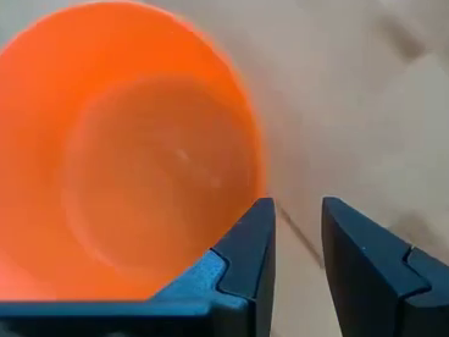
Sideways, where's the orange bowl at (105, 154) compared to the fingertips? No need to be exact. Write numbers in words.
Eight centimetres left
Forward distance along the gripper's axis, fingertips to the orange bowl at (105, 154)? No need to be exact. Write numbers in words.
Seven centimetres
